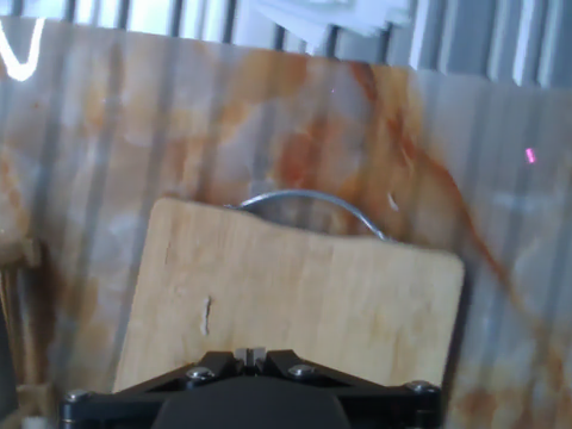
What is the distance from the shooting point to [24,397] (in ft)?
1.279

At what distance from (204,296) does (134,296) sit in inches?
2.05

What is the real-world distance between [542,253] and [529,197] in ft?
0.145

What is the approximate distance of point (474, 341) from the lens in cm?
42.5

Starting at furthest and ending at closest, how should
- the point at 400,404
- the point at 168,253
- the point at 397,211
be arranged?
the point at 397,211
the point at 168,253
the point at 400,404

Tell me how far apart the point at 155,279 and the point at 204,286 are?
36mm

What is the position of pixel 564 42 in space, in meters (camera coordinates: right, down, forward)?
(0.213, -0.132, 0.424)

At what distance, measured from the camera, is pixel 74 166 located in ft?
1.326

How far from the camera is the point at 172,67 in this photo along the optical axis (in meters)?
0.406

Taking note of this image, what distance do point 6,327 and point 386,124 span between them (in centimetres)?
32.3

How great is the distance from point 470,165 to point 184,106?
0.224 m

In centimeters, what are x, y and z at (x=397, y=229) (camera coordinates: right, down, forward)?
(8.6, 1.1, 41.9)

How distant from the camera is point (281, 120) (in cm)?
41.2

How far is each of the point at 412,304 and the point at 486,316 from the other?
2.62 inches

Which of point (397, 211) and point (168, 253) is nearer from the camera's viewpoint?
point (168, 253)

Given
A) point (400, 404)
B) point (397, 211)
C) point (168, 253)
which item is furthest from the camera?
point (397, 211)

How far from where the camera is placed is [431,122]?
41.8 cm

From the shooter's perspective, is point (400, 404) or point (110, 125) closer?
point (400, 404)

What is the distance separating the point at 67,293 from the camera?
40.7 centimetres

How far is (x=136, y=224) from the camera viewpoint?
16.06 inches

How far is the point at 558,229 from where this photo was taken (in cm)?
42.6

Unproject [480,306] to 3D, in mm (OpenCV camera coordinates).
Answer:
(150, 71, 424)

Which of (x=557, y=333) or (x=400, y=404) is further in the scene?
(x=557, y=333)
